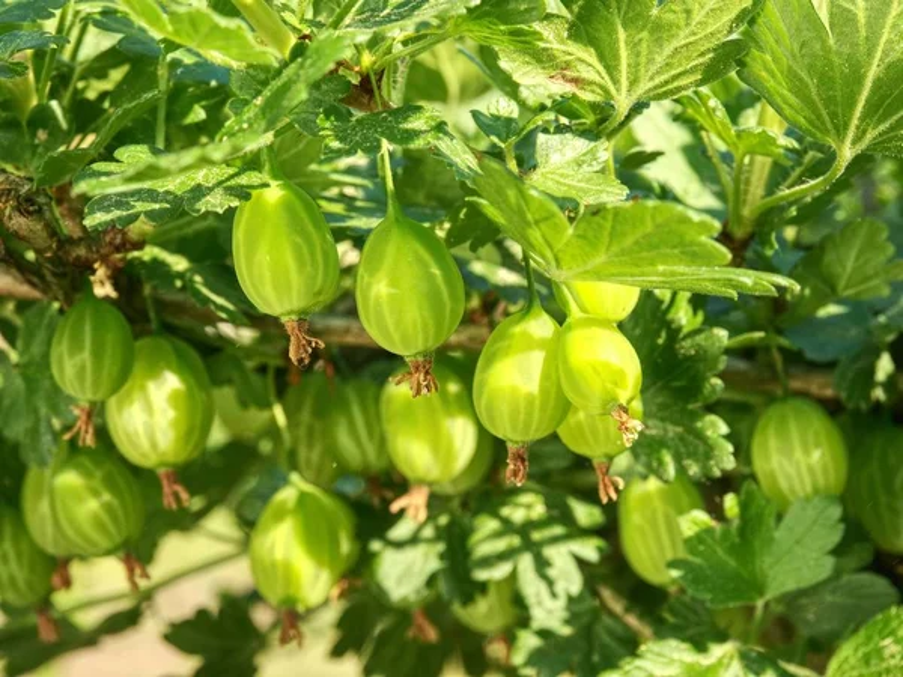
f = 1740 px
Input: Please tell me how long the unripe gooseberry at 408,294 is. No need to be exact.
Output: 3 centimeters.
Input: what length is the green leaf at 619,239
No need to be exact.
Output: Best guess, 5 centimeters.
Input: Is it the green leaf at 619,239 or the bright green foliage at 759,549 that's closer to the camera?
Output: The green leaf, by the look of it.
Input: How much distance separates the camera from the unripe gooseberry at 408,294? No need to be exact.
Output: Estimated at 26 centimeters.
